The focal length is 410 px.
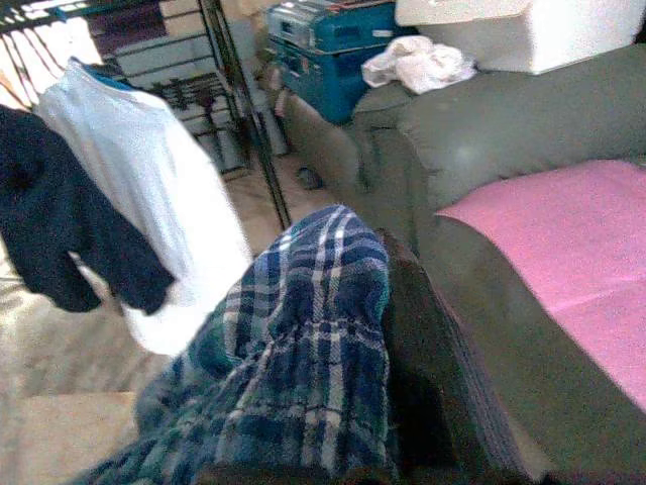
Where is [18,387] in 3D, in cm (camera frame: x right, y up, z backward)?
(-81.5, -40.2, -110.0)

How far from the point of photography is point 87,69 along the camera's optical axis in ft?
2.102

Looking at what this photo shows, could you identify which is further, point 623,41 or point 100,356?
point 100,356

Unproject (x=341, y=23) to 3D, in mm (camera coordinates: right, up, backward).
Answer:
(42, 474, -908)

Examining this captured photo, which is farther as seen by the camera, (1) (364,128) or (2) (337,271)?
(1) (364,128)

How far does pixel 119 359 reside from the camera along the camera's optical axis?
1.117 metres

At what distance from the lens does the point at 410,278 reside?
7.3cm

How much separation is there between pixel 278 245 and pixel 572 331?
0.519 metres

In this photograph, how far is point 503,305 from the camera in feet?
2.025

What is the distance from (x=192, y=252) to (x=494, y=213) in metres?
0.503

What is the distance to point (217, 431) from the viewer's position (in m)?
0.064

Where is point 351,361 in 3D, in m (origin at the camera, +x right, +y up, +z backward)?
(0.004, -0.019, -0.062)

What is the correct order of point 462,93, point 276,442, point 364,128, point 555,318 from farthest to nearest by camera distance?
1. point 364,128
2. point 462,93
3. point 555,318
4. point 276,442

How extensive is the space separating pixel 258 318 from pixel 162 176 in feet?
2.079

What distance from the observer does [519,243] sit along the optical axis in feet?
1.889

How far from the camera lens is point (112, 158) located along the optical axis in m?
0.680

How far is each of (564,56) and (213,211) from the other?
71.5 centimetres

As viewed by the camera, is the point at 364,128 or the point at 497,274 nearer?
the point at 497,274

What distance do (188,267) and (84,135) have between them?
0.273 meters

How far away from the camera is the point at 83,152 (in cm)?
67.0

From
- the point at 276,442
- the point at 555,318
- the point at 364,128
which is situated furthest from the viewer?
the point at 364,128

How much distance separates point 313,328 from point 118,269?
738mm

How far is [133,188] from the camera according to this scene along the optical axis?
698mm
